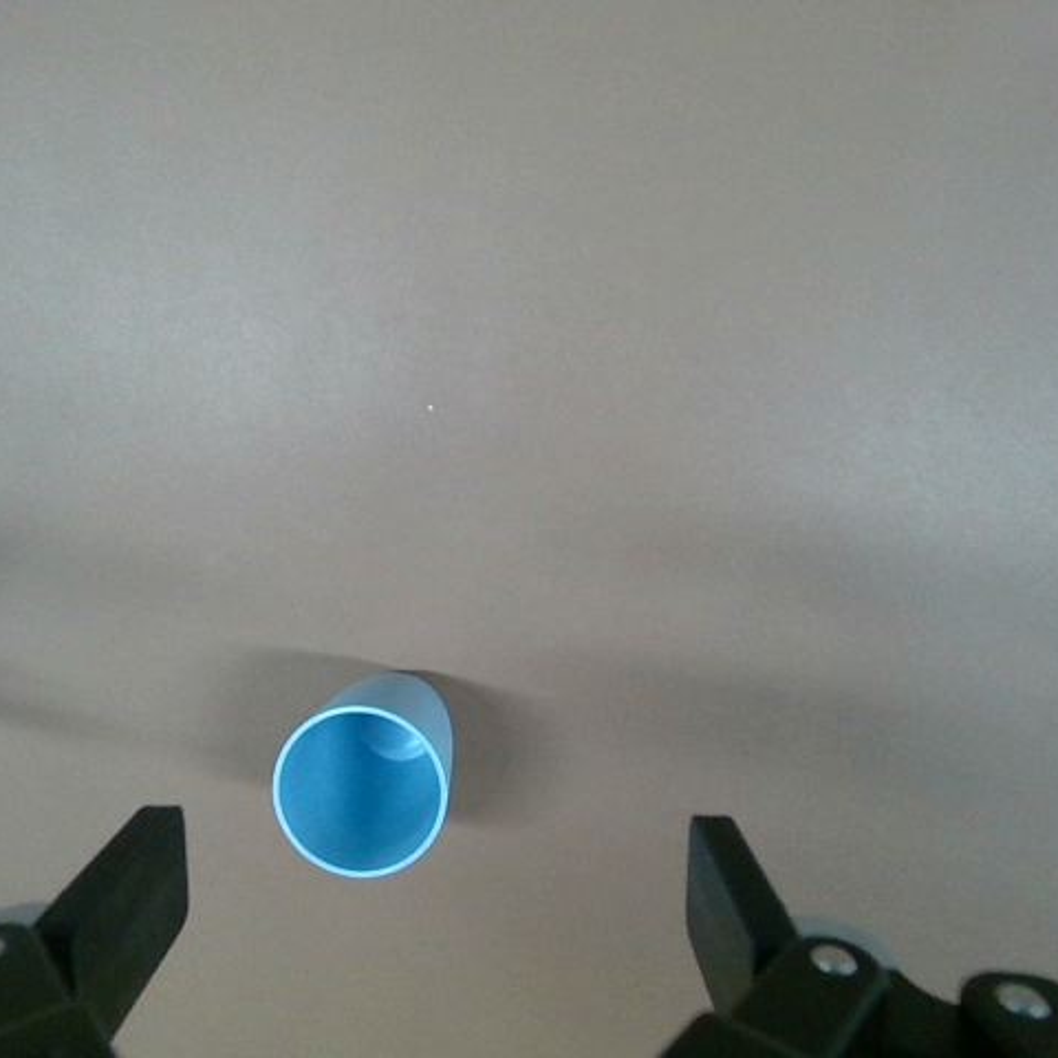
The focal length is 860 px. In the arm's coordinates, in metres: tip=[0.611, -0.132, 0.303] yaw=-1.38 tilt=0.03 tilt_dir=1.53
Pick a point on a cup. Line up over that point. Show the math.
Cup: pixel (364, 765)
Going straight down, the gripper lands at: (491, 606)
Error right in the picture ~ -0.070 m
Error up in the picture ~ -0.085 m
Picture right, in the arm's axes = (cos(yaw), sin(yaw)) = (cos(-1.38), sin(-1.38)) = (0.190, -0.982)
Picture up, in the arm's axes = (-sin(yaw), cos(yaw)) = (0.982, 0.190)
Move = error right * picture right + error up * picture up = -0.070 * (0.190, -0.982) + (-0.085) * (0.982, 0.190) = (-0.097, 0.053) m
Goal = tip + move = (0.611, -0.132) + (-0.097, 0.053) = (0.514, -0.079) m
Length of the move = sqrt((-0.097)**2 + 0.053**2) = 0.111 m
Lined up before moving (within 0.02 m)? 0.111 >= 0.02, so no
